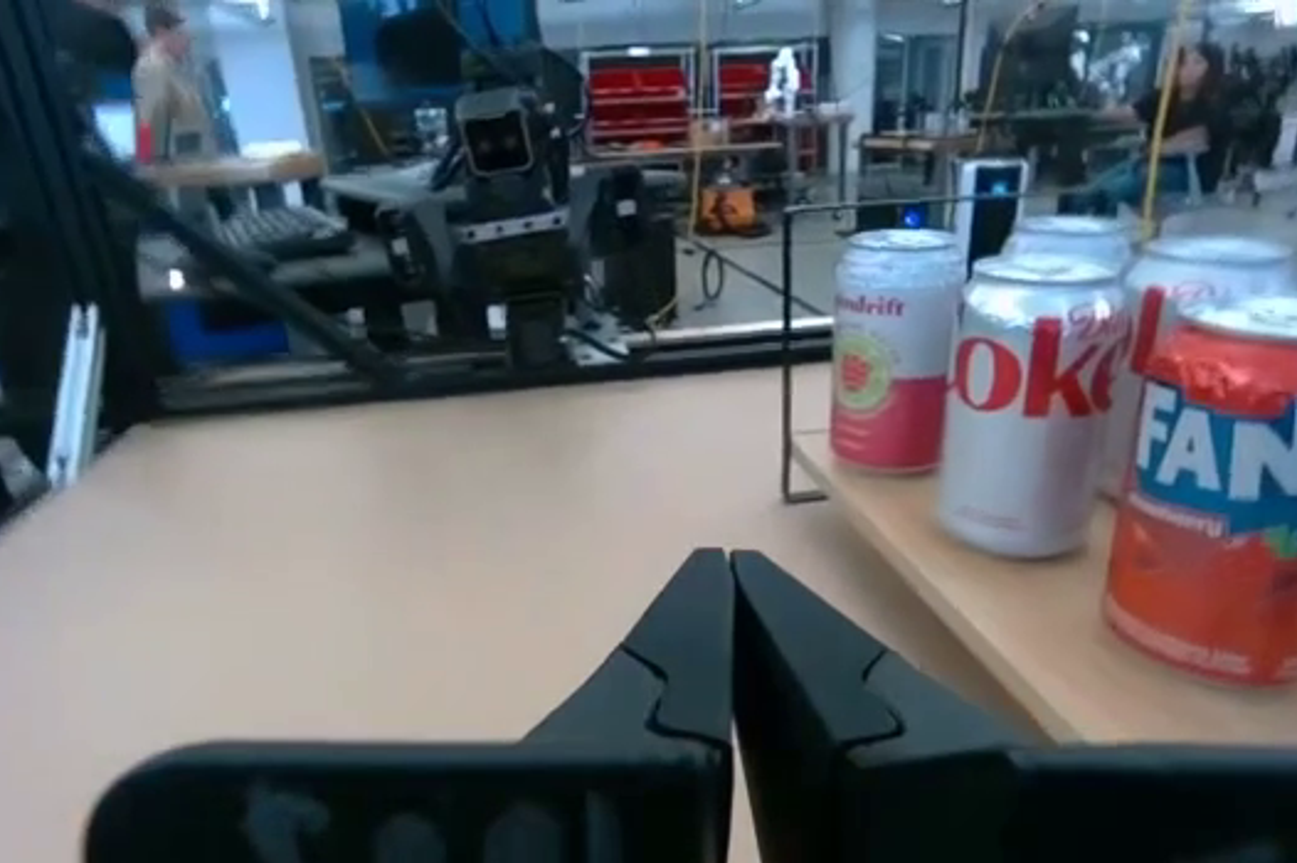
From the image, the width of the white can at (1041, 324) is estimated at 60 mm.
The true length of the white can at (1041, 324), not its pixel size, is 124 mm.
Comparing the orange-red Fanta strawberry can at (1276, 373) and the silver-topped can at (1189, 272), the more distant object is the silver-topped can.
